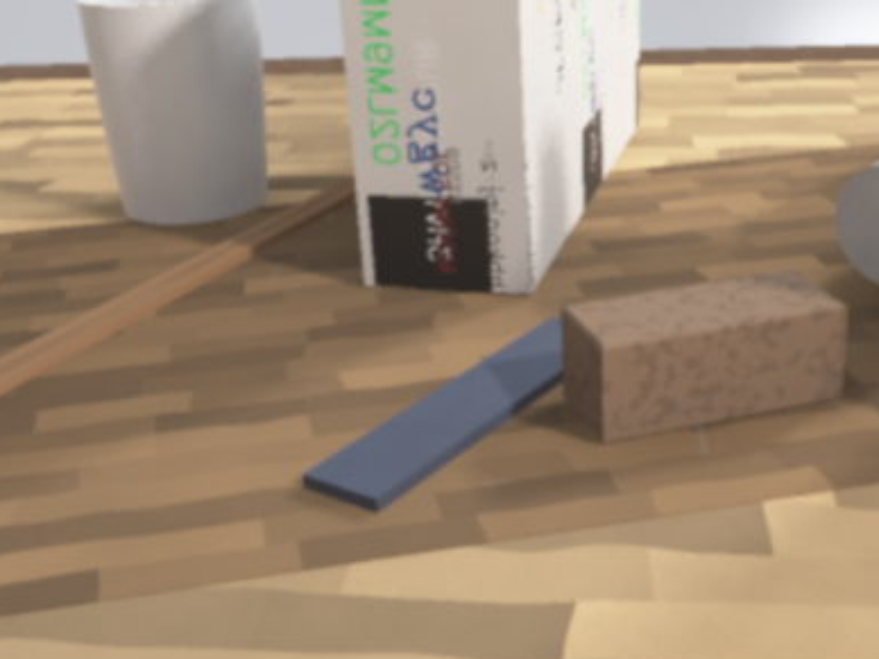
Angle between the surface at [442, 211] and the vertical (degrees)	0
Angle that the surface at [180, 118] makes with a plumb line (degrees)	3
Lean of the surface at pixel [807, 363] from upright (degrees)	0
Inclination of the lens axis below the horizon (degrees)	23
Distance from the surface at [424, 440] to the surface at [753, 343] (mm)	70
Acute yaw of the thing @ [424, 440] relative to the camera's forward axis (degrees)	39
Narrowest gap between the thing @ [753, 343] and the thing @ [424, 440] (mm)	5
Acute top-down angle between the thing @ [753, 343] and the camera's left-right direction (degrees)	15
